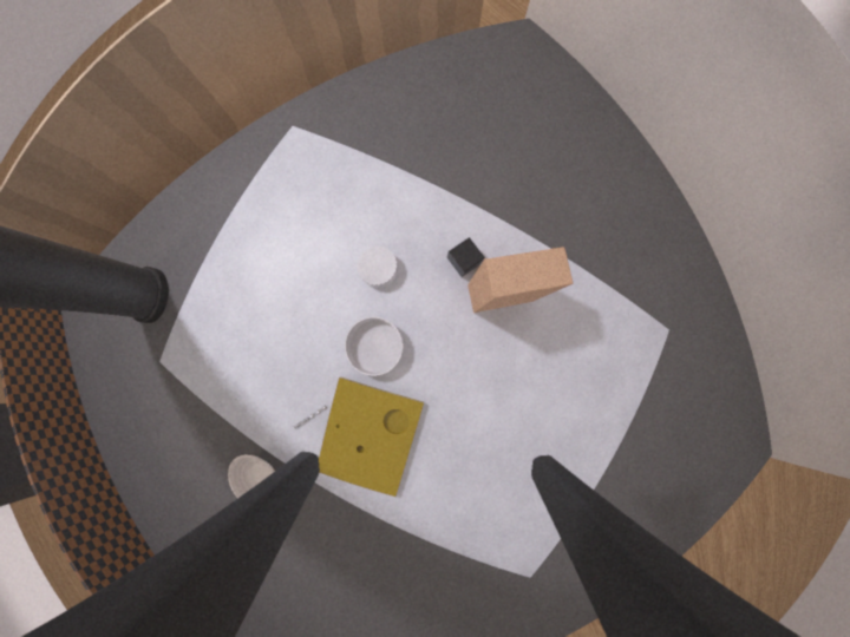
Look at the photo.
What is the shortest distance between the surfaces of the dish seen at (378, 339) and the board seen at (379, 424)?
approximately 1.5 cm
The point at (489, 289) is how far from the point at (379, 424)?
approximately 20.9 cm
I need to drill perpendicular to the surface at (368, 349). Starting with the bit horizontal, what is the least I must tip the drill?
approximately 90°
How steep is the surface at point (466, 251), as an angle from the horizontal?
approximately 0°
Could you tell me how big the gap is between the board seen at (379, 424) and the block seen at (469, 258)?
approximately 15.8 cm
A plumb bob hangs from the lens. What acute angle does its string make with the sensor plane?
approximately 85°
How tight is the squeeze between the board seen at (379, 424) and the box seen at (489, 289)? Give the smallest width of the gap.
approximately 12.3 cm
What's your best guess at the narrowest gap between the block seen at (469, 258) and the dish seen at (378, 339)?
approximately 10.0 cm
